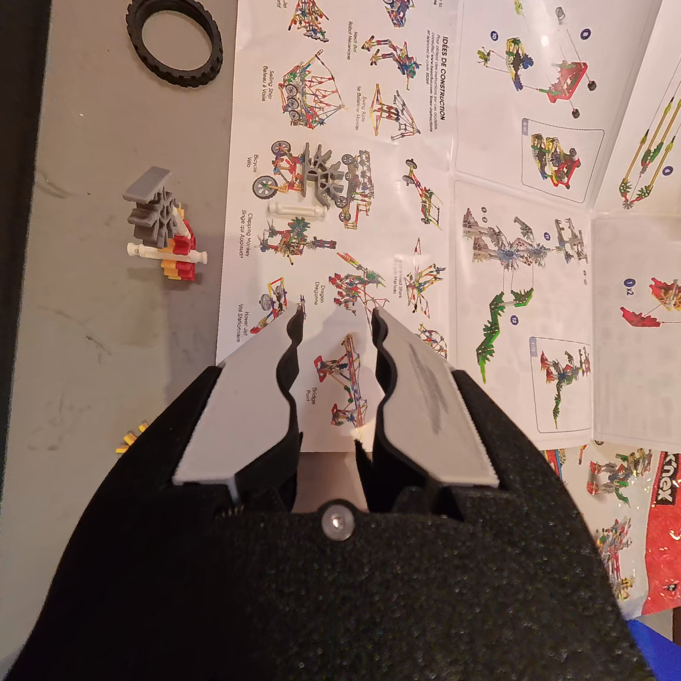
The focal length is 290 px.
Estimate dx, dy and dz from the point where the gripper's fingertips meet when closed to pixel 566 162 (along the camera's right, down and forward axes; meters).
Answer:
(0.184, -0.130, 0.080)

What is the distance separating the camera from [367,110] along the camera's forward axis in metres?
0.18

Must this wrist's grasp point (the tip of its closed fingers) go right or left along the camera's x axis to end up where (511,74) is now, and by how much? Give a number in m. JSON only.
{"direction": "right", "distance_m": 0.129}

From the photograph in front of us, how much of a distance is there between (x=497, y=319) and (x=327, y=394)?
12.8 centimetres

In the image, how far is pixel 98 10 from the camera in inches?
5.67

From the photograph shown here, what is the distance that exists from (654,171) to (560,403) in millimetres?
206

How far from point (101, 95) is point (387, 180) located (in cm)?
15.7

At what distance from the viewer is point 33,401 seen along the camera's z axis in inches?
5.29

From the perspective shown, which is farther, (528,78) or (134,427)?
(528,78)

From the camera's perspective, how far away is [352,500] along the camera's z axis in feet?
0.58

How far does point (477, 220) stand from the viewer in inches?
7.98

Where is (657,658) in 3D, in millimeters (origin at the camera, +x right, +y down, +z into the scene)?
(236, 238, 213)

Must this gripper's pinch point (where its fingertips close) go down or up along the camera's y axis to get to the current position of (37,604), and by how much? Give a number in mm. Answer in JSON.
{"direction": "down", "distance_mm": 138}

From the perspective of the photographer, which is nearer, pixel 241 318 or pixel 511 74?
pixel 241 318

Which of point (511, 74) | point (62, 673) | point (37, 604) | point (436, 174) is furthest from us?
point (511, 74)

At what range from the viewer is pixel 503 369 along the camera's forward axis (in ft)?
0.63

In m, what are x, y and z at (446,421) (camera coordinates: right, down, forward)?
(0.028, 0.021, 0.076)

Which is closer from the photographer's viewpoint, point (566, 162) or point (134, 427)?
point (134, 427)

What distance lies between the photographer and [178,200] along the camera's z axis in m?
0.15

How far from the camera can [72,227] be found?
140mm

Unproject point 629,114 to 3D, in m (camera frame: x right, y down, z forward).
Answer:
(0.225, -0.176, 0.222)

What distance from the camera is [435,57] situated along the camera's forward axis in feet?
0.65

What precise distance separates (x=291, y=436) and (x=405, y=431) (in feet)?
0.09

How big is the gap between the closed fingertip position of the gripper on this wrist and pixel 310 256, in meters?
0.04

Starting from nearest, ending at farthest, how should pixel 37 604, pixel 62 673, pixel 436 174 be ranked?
pixel 62 673, pixel 37 604, pixel 436 174

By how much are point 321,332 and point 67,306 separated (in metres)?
0.13

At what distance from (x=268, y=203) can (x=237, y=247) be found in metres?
0.03
